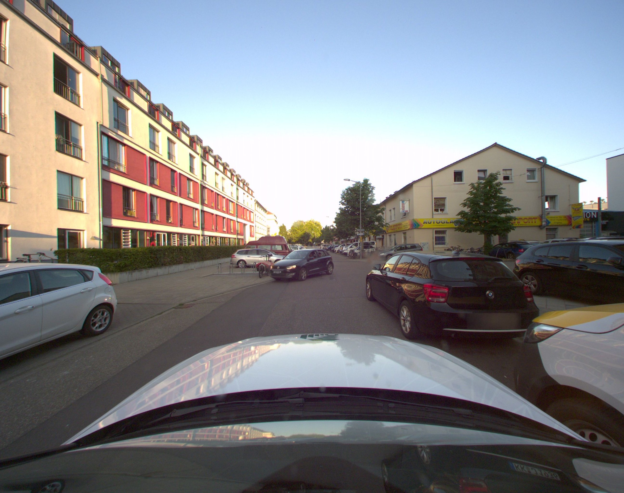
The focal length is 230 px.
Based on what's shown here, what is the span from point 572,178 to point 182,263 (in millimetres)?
38638

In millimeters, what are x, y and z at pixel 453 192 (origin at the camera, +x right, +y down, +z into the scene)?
(14762, -5521, 25062)

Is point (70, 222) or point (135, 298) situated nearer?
point (135, 298)

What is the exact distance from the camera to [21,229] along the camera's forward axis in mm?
12466

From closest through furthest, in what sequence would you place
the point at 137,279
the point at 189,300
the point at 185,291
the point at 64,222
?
the point at 189,300 → the point at 185,291 → the point at 137,279 → the point at 64,222

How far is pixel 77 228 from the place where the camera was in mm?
15415

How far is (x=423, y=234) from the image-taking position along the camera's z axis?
82.1 feet

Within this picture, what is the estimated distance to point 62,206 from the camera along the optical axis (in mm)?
14683

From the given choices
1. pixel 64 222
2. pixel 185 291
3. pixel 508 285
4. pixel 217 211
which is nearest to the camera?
pixel 508 285

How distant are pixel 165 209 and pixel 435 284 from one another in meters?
27.9

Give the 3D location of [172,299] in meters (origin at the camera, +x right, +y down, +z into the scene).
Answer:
(-4.71, 1.75, 7.64)

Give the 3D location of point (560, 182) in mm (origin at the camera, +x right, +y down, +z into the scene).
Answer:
(26206, -6624, 25082)

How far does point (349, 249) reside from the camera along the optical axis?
3339 cm

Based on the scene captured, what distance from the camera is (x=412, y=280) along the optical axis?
3.75 metres

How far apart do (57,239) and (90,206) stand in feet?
10.4

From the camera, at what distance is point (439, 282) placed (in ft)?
10.9

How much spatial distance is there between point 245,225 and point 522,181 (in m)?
48.9

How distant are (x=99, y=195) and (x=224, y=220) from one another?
24.1 m

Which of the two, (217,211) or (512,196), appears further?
(217,211)

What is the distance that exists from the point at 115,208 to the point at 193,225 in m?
12.2

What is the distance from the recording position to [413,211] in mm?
25080

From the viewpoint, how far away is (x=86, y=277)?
446 centimetres

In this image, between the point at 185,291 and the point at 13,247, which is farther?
the point at 13,247
